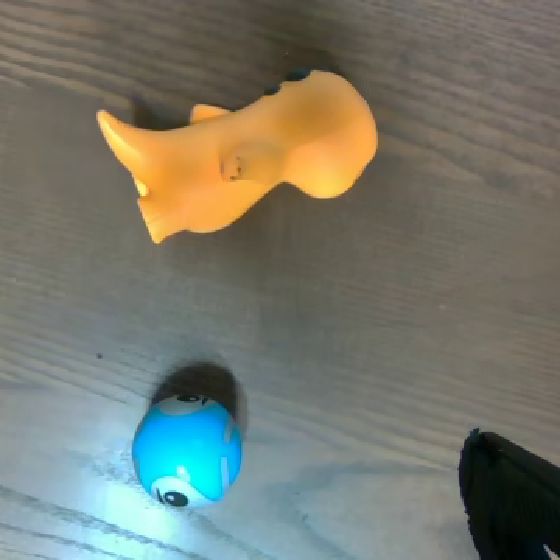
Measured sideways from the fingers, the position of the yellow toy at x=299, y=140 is 4 cm right.
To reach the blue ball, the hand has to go left.
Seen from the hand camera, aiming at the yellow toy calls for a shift up.
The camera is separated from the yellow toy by 26 cm.
